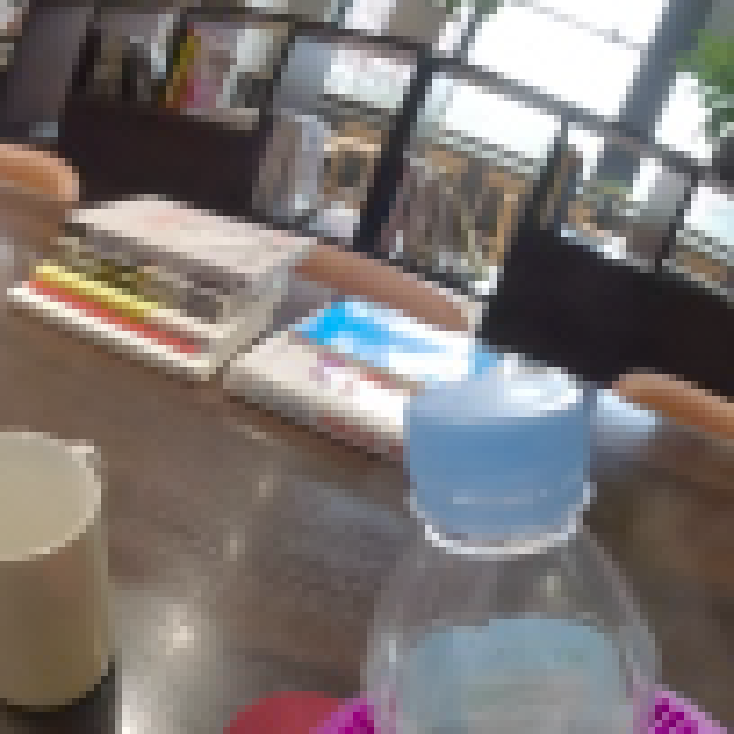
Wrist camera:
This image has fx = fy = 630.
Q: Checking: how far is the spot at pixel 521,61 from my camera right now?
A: 17.9 feet
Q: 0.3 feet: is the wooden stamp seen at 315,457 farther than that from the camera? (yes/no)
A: This photo doesn't show any wooden stamp.
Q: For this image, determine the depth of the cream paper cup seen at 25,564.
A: 0.6 feet
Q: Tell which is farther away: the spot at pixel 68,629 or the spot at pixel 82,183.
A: The spot at pixel 82,183
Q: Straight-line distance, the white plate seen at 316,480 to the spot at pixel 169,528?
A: This photo doesn't show any white plate.
